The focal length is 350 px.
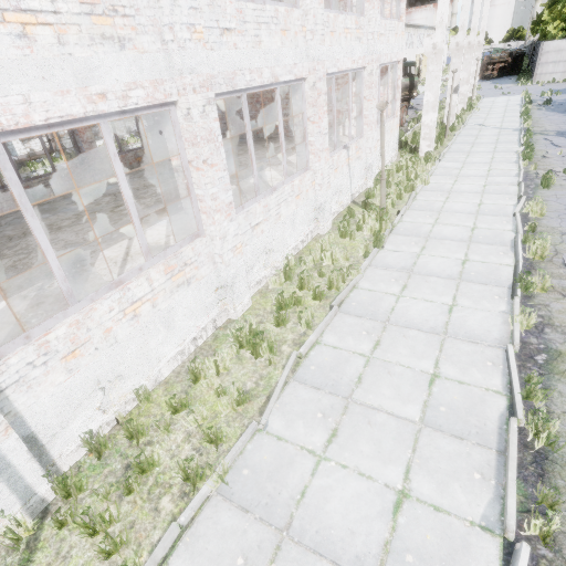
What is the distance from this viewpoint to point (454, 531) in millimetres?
3727

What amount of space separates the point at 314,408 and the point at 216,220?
3.52 meters

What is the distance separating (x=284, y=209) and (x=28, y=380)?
623cm

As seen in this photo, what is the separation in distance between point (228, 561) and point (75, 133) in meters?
15.5

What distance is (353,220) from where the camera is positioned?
1123cm

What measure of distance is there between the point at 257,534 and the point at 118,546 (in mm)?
1517

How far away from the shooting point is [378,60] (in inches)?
475

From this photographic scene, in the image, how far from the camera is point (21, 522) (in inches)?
155

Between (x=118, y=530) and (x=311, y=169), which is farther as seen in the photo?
(x=311, y=169)

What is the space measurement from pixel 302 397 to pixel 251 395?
2.64 feet

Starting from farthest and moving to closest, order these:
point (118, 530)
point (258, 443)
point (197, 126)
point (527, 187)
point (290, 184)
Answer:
point (527, 187), point (290, 184), point (197, 126), point (258, 443), point (118, 530)

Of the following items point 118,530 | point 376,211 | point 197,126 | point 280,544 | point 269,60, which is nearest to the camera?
point 280,544

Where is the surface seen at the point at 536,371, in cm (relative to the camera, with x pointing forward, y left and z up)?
(509, -358, -125)

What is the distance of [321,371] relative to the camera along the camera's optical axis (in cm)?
583

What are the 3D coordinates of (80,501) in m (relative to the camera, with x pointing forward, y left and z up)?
(4.37, 2.54, -2.73)

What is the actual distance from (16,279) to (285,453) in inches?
263

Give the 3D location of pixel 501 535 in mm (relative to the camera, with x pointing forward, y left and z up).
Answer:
(3659, -2220, -2572)

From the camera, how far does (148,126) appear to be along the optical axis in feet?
123

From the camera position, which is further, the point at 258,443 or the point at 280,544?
the point at 258,443

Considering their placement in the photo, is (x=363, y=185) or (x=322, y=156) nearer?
(x=322, y=156)

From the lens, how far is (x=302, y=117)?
360 inches

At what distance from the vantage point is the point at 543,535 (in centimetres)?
354

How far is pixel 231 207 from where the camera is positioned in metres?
6.53
